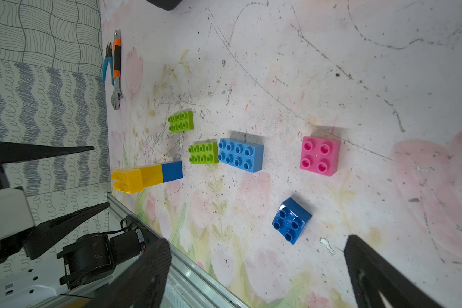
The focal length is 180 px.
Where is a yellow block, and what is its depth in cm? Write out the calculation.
Pixel: (152, 171)
Endpoints: (148, 165), (151, 185)
Apparent size = sqrt((151 - 148)**2 + (185 - 165)**2) = 20 px
Real size ~ 3.2 cm
Distance = focal length * real size / apparent size = 180 * 3.2 / 20 = 28.8 cm
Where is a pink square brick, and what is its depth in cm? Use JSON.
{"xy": [320, 149], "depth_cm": 17.0}
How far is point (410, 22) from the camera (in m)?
0.14
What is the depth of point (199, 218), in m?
0.34
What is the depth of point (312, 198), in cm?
20.3
